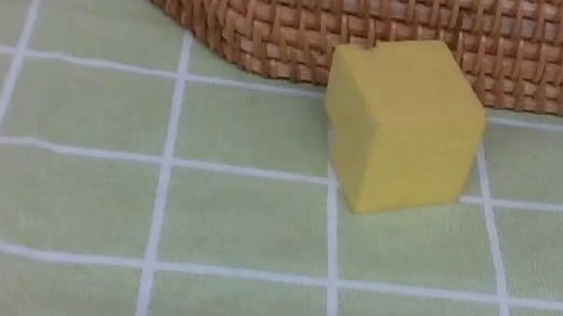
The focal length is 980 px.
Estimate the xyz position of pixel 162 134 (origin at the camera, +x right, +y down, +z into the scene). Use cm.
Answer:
(-3.5, -0.7, 29.5)

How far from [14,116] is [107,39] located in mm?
47

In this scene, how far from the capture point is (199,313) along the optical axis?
0.807 feet

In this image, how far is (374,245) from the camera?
0.900 feet

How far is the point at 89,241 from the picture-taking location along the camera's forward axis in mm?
259

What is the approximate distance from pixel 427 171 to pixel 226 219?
2.29 inches

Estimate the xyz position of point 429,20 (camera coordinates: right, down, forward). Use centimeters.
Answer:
(4.4, -4.1, 29.1)

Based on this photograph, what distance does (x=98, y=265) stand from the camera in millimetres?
253

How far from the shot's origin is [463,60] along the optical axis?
0.987ft

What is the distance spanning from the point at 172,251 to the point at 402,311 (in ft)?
0.205

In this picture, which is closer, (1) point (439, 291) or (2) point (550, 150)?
(1) point (439, 291)

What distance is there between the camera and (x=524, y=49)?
0.298 m

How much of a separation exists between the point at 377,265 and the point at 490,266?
34mm

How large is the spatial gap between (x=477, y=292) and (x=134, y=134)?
0.358 ft

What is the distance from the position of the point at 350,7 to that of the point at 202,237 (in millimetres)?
81

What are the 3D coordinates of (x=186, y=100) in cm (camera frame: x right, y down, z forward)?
(-2.9, -1.8, 30.8)

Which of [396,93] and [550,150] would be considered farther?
[550,150]

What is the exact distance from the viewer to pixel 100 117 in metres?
0.296

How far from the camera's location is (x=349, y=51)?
0.910 ft

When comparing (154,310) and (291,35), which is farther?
(291,35)

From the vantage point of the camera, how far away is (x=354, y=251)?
271mm
